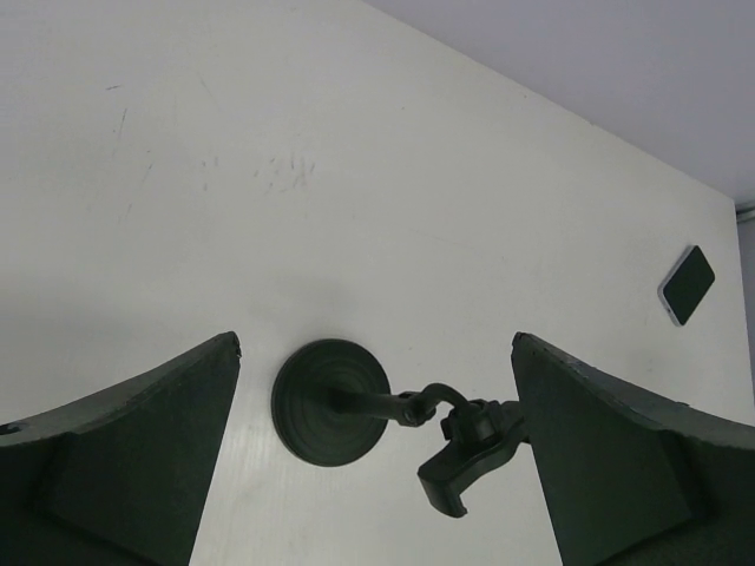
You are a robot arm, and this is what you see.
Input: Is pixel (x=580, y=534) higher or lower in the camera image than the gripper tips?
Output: In the camera image, pixel (x=580, y=534) appears lower than the gripper tips.
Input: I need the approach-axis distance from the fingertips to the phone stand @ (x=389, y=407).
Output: The phone stand @ (x=389, y=407): 0.056 meters.
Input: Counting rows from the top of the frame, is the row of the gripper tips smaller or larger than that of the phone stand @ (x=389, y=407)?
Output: The row number is smaller for the gripper tips.
